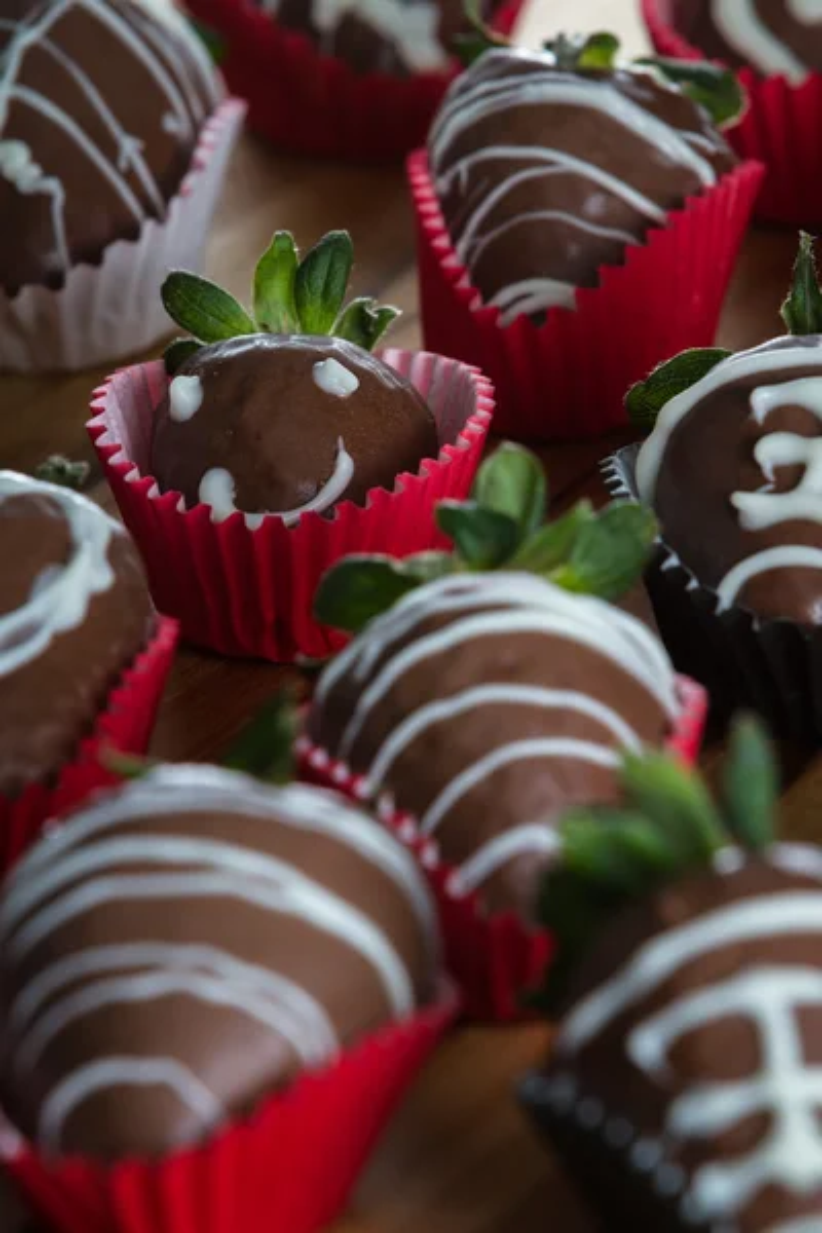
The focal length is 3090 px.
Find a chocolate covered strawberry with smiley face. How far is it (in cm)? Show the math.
Position in the image: (284, 393)
Edge pixels: (257, 525), (292, 239)
Apparent size = √((292 − 257)² + (525 − 239)²) = 288 px
Physical size ≈ 4.0 cm
Distance = focal length × physical size / apparent size = 3090 × 4.0 / 288 = 42.9 cm
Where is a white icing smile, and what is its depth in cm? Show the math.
Position in the image: (227, 494)
Edge pixels: (202, 502), (350, 481)
Apparent size = √((350 − 202)² + (502 − 481)²) = 149 px
Physical size ≈ 2.1 cm
Distance = focal length × physical size / apparent size = 3090 × 2.1 / 149 = 43.6 cm
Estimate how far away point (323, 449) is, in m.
0.425
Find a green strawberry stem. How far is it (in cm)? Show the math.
Position in the image: (500, 543)
Edge pixels: (323, 580), (652, 514)
Apparent size = √((652 − 323)² + (580 − 514)²) = 336 px
Physical size ≈ 4.1 cm
Distance = focal length × physical size / apparent size = 3090 × 4.1 / 336 = 37.7 cm
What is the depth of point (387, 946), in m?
0.338
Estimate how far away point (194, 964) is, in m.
0.328
